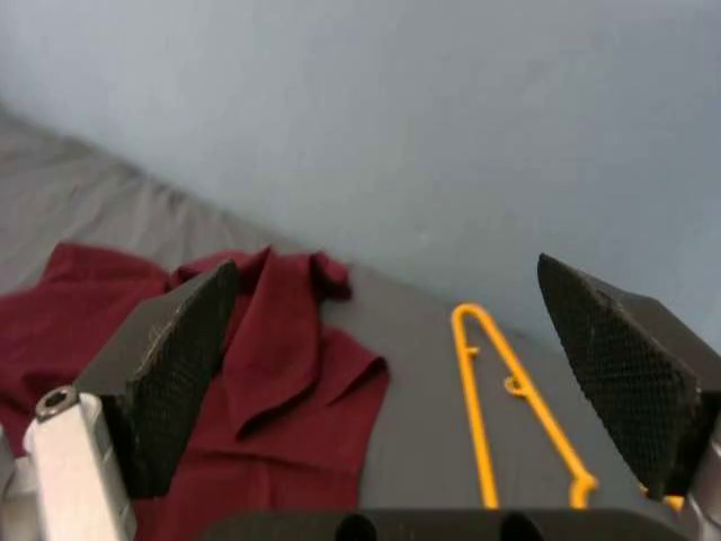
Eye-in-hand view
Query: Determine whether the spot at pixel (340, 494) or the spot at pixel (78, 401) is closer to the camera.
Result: the spot at pixel (78, 401)
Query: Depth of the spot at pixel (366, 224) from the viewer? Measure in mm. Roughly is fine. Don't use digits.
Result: five hundred two millimetres
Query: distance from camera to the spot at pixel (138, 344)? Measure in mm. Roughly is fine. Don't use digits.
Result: eighty millimetres
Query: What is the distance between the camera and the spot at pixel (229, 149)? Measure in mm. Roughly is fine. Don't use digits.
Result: five hundred sixty-three millimetres
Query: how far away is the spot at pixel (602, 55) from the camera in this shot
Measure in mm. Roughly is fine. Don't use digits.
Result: three hundred twenty-three millimetres
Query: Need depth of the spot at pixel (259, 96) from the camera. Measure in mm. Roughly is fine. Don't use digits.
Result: five hundred millimetres
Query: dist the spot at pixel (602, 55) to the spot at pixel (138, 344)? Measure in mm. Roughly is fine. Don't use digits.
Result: three hundred ninety-five millimetres
